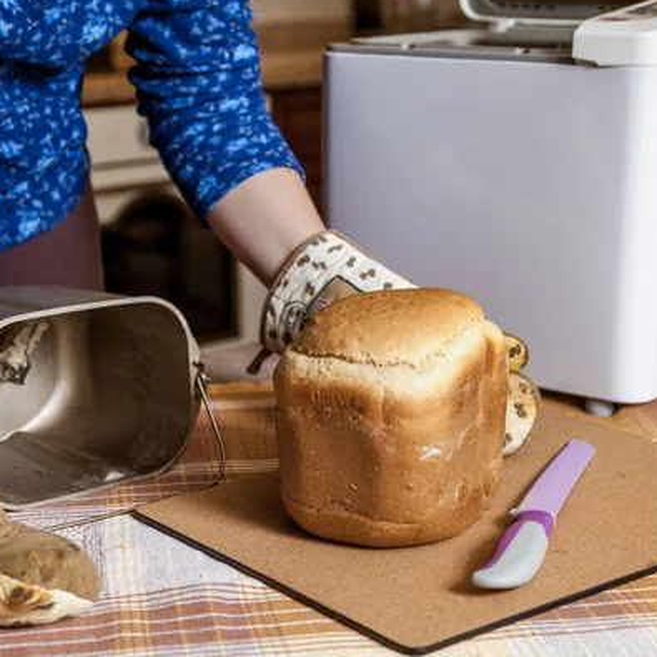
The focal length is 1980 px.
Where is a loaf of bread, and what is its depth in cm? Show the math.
Pixel: (391, 419)
Endpoints: (348, 543), (434, 290)
Apparent size = sqrt((434 - 348)^2 + (543 - 290)^2) = 267 px
Physical size: about 15.0 cm
Depth = focal length * physical size / apparent size = 1980 * 15.0 / 267 = 111.2 cm
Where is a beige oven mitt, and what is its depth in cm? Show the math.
Pixel: (355, 276)
Endpoints: (278, 273), (538, 400)
Apparent size = sqrt((538 - 278)^2 + (400 - 273)^2) = 289 px
Physical size: about 19.1 cm
Depth = focal length * physical size / apparent size = 1980 * 19.1 / 289 = 130.9 cm
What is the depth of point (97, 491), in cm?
121.5
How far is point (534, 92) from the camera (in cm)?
139.2
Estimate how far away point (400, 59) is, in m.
1.469
